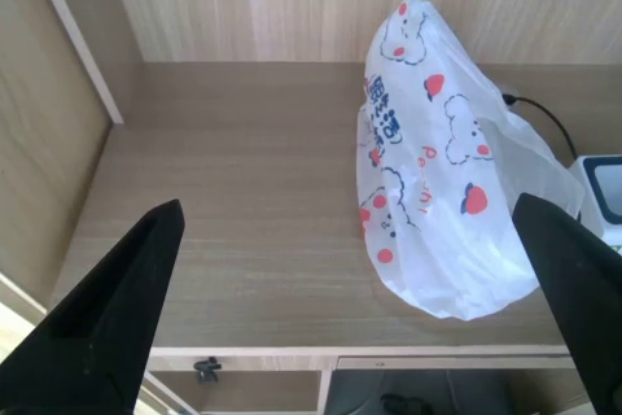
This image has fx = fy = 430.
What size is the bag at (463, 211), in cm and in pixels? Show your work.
True span ~ 28.7 cm
Edges: (366, 92), (529, 292)
Span in pixels = sqrt((529 - 366)**2 + (292 - 92)**2) = 258 px
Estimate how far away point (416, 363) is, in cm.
49.4
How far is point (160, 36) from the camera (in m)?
0.65
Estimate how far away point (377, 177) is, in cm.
48.9
